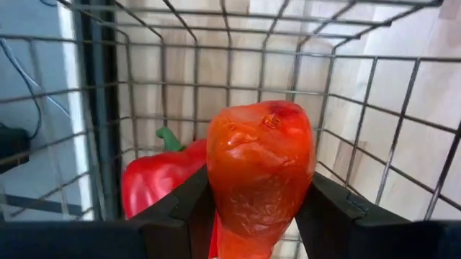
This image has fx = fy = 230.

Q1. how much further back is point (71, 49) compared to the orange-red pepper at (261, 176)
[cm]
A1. 9.6 centimetres

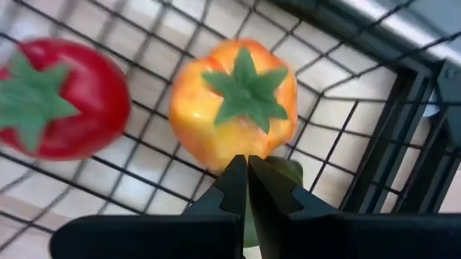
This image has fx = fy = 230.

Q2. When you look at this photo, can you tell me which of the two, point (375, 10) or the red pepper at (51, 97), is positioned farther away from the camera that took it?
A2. point (375, 10)

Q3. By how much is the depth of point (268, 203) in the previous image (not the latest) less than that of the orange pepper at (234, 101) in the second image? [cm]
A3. 4.3 centimetres

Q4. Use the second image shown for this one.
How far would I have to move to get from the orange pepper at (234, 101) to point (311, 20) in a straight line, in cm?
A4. 11.4 centimetres

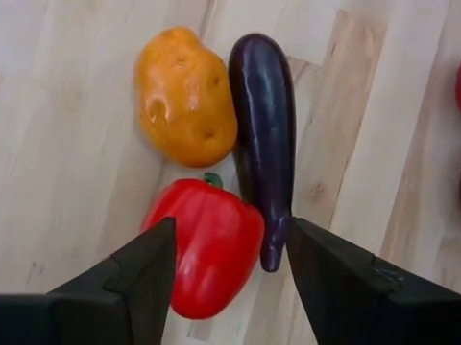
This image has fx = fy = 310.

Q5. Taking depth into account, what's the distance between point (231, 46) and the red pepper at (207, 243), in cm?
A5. 16.0 centimetres

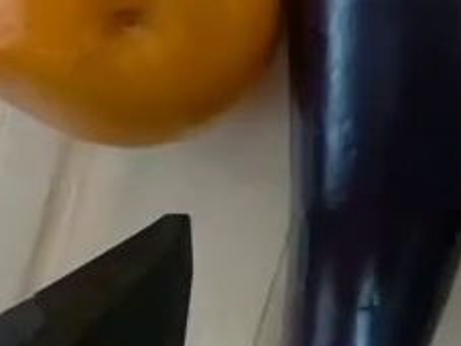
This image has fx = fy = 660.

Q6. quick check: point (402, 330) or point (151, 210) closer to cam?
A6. point (402, 330)

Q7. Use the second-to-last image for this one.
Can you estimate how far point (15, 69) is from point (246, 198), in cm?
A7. 20.3 centimetres

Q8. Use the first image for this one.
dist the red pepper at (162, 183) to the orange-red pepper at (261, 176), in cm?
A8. 7.9 centimetres

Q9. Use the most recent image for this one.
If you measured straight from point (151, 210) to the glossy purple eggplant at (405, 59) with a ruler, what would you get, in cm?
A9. 7.5 centimetres

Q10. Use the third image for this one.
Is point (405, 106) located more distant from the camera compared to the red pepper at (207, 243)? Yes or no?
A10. yes

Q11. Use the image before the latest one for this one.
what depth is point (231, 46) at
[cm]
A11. 24.5 centimetres

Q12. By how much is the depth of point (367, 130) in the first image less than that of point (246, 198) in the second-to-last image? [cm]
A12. 4.0 centimetres

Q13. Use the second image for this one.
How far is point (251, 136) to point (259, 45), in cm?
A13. 5.4 centimetres

